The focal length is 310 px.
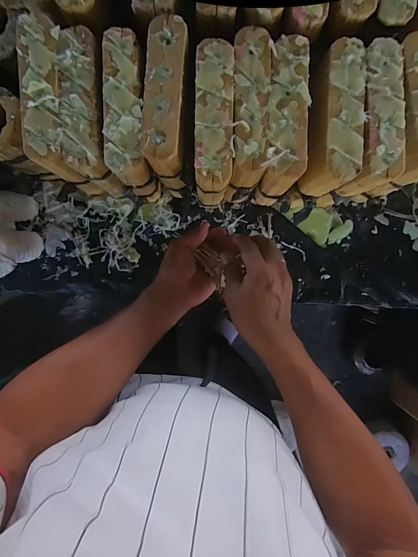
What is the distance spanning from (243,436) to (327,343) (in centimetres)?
124.7

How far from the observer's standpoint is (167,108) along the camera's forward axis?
0.369 meters

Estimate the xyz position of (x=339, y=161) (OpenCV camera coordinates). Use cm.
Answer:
(15.6, -14.0, 37.7)

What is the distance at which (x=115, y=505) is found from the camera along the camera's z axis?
0.207 m

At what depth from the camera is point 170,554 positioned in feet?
0.592

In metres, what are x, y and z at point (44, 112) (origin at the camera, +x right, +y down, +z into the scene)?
(-0.193, -0.195, 0.370)

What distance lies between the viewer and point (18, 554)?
158 millimetres

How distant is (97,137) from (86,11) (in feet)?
0.479

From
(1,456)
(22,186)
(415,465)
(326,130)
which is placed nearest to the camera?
(1,456)

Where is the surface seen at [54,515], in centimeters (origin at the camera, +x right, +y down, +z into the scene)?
(-9.1, 13.9, 18.5)

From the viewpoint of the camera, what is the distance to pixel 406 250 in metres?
0.595

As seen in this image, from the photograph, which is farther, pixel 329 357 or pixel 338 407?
pixel 329 357

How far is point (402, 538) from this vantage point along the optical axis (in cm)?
29.2

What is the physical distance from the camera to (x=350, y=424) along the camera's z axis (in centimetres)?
35.8

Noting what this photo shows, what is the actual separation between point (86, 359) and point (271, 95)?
380 mm

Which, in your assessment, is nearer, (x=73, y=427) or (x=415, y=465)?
(x=73, y=427)

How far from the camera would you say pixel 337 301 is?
0.598m

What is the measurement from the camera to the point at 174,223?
58.6cm

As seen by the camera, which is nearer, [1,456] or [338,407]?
[1,456]

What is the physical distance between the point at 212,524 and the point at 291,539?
0.053 metres

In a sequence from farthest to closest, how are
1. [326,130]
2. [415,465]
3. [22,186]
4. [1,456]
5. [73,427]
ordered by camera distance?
[415,465] > [22,186] > [326,130] > [73,427] > [1,456]

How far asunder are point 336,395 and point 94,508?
28.3 centimetres

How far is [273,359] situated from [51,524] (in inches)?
10.19
